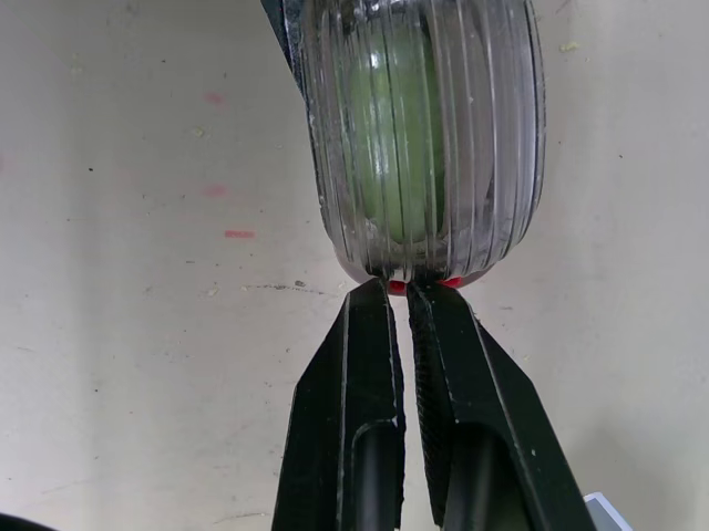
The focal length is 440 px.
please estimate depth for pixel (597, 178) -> 19.4 centimetres
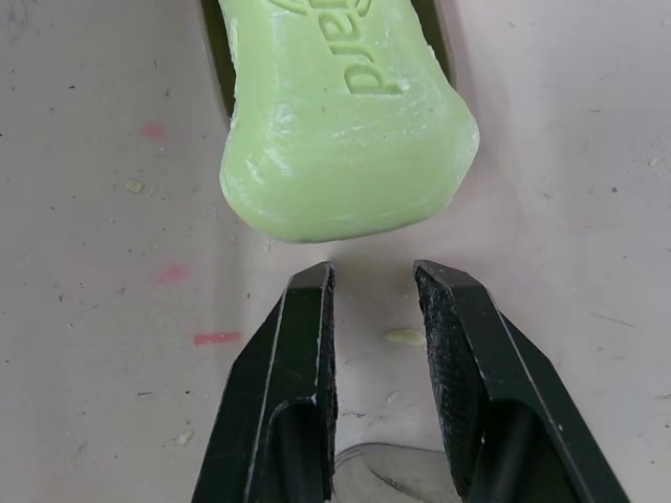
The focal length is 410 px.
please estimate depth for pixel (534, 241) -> 10.8 centimetres
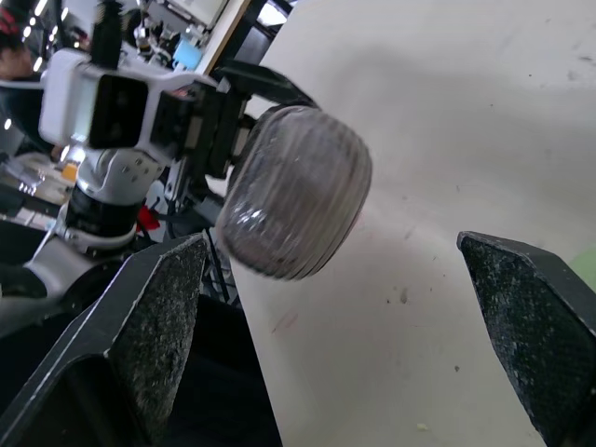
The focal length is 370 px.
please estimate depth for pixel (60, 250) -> 35.6 centimetres
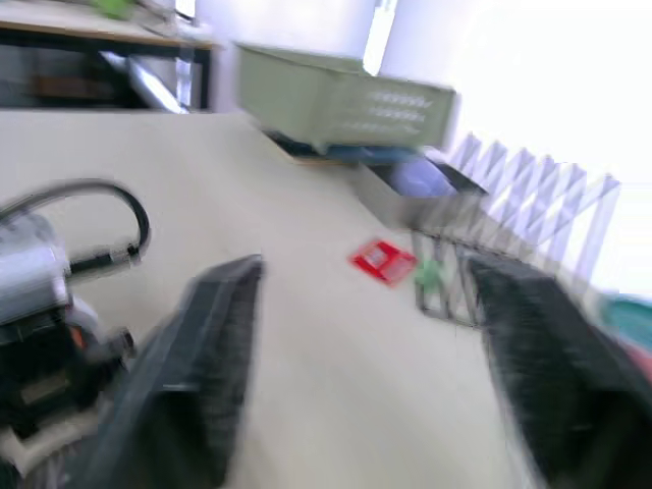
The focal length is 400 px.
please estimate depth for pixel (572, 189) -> 70.7 centimetres
